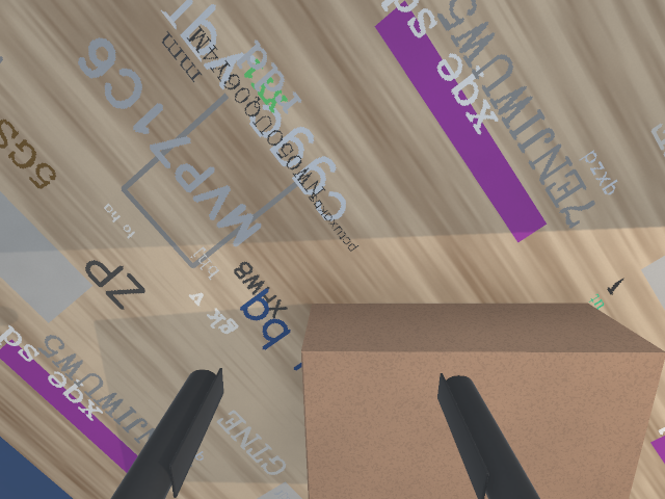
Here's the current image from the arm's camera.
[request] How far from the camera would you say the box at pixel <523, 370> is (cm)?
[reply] 15.3 cm
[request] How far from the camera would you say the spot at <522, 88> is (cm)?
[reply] 17.1 cm
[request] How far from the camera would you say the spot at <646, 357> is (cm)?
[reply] 14.9 cm
